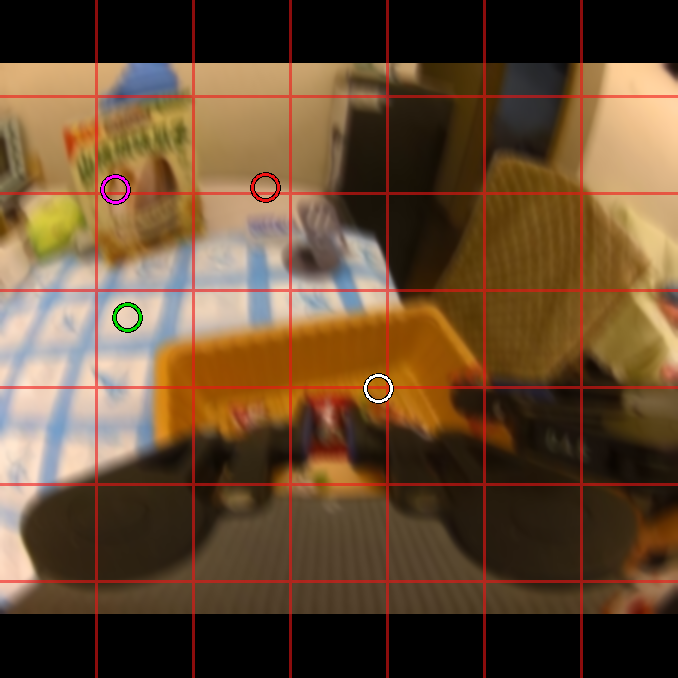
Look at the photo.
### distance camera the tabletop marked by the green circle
about 0.357 m

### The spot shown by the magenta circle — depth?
about 0.355 m

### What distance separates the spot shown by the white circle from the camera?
about 0.324 m

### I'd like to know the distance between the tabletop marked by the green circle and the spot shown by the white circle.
about 0.330 m

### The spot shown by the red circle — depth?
about 0.689 m

